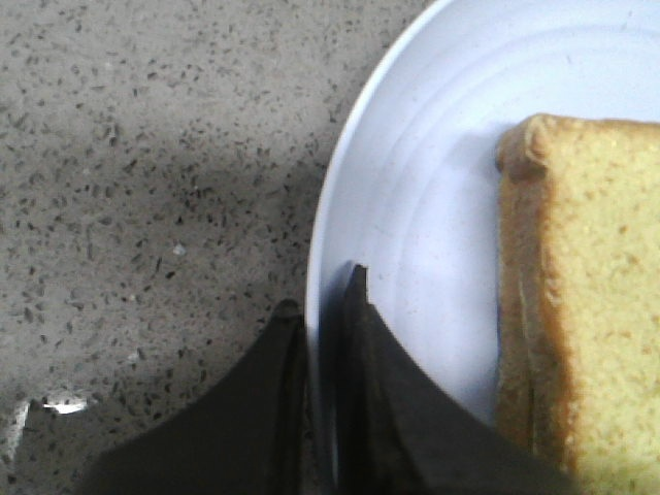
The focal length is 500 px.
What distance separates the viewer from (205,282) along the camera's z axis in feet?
0.449

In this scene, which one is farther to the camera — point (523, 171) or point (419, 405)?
point (523, 171)

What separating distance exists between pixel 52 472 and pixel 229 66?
11.6cm

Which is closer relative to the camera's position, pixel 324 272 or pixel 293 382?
pixel 293 382

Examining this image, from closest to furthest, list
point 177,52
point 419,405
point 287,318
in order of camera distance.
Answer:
point 419,405 → point 287,318 → point 177,52

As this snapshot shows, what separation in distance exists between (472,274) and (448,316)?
0.014 meters

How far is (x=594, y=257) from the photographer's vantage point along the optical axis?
130mm

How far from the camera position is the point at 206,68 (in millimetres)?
148

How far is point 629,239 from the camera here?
132 mm

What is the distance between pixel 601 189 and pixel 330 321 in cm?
7.9

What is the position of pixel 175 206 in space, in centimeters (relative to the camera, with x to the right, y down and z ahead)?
(-4.3, -0.5, 13.9)

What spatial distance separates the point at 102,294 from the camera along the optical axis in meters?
0.132

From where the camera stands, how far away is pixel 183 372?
132mm

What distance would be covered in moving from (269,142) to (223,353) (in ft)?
0.198

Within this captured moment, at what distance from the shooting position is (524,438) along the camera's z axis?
130 millimetres

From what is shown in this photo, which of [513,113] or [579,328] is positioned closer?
[579,328]

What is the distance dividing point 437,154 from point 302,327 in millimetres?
71

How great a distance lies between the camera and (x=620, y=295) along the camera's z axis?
12.9 cm

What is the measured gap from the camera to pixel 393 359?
0.271 ft

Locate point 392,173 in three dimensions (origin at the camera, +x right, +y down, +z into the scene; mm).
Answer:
(17, -14, 142)

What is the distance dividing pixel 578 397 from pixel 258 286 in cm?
8.6

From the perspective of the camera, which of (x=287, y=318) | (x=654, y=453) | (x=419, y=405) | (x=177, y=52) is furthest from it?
(x=177, y=52)

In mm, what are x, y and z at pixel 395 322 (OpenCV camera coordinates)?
(18, 27, 138)
